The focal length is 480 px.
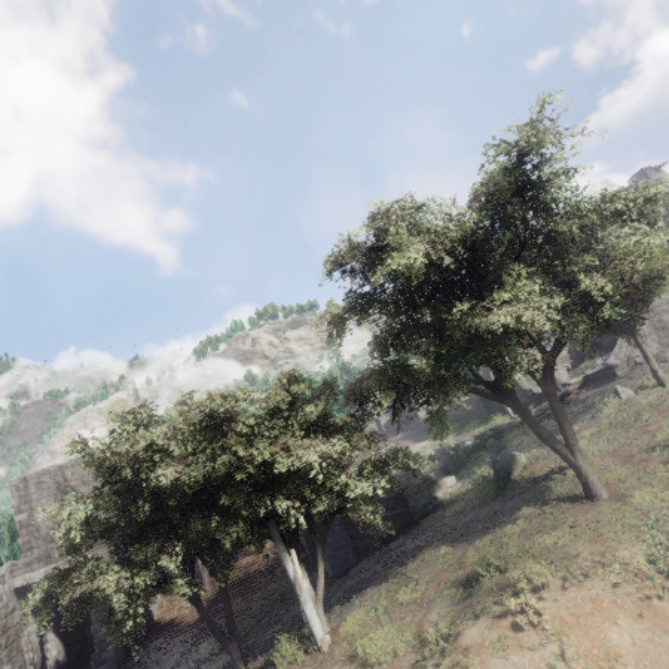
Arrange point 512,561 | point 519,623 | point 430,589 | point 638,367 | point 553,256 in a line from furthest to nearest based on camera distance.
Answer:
point 638,367
point 553,256
point 430,589
point 512,561
point 519,623

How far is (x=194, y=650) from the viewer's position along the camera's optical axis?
22272 millimetres

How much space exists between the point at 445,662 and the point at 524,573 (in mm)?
3512

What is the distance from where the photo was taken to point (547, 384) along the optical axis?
55.6 ft

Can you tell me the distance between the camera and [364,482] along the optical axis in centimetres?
1588

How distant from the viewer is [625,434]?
810 inches

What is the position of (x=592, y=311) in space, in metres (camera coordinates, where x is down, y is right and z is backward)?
(-0.80, 8.27, -16.58)

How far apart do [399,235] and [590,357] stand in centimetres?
3374

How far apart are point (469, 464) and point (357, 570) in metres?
12.5

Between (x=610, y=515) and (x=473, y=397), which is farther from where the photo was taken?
(x=473, y=397)

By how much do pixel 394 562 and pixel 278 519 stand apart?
520cm

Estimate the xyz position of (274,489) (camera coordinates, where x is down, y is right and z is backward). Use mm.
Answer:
(4883, -2006, -15234)

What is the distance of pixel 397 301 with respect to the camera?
1823 cm

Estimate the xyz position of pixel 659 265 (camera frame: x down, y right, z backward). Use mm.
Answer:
(-1948, 8796, -14097)

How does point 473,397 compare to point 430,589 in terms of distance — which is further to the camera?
point 473,397

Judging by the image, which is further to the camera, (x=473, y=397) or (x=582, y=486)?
(x=473, y=397)

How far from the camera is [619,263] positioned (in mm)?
15651

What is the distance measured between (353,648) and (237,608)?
42.6 feet

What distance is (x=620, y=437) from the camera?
67.7ft

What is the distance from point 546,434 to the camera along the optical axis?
17109 millimetres

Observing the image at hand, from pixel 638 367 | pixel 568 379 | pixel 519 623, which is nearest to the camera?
pixel 519 623

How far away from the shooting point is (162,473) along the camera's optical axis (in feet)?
49.4

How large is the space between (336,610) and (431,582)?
3958 mm
